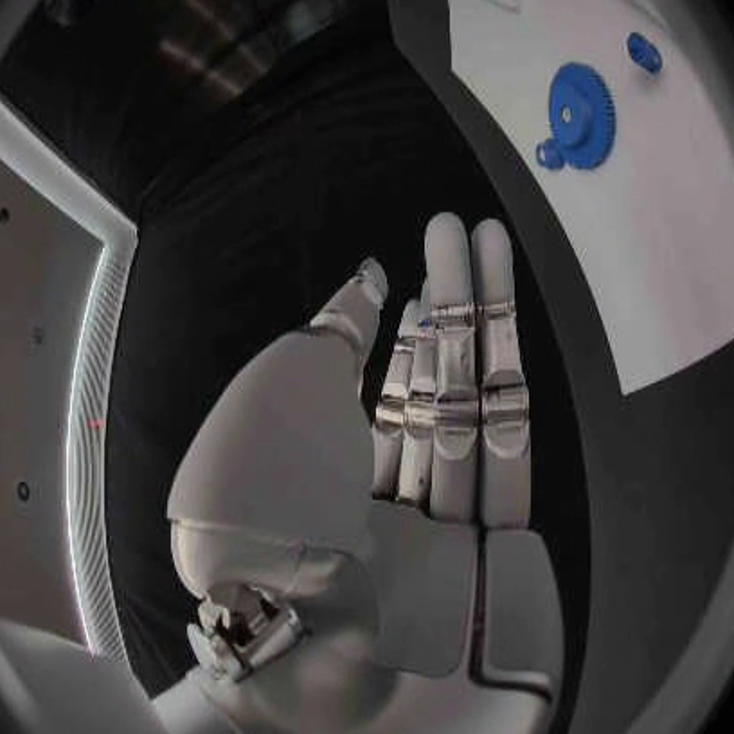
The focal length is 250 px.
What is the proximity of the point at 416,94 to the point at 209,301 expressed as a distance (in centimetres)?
118.6

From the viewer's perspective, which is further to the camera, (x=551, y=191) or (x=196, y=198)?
(x=196, y=198)

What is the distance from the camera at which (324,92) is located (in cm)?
97.0

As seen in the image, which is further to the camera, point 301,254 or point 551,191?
point 301,254

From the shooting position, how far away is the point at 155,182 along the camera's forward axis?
105.2 cm

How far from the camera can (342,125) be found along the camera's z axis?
0.894 m

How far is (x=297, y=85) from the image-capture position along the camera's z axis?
94.0 centimetres

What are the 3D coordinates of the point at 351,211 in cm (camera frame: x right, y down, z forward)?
(-4.9, -43.5, 79.3)

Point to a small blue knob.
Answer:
[644,51]

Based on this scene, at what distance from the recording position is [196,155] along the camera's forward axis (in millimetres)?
1042

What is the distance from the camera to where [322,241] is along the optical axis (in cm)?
79.4

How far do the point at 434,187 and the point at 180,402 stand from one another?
1.157 meters

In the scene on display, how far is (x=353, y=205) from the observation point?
2.610ft

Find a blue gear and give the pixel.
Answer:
(580, 110)

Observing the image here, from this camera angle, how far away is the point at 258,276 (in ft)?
2.722

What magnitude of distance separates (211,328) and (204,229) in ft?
1.567

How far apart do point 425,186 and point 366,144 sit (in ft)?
1.029

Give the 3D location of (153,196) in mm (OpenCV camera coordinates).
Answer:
(-1417, -913, 1102)

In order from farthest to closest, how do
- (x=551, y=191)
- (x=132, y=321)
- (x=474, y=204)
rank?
(x=132, y=321), (x=474, y=204), (x=551, y=191)
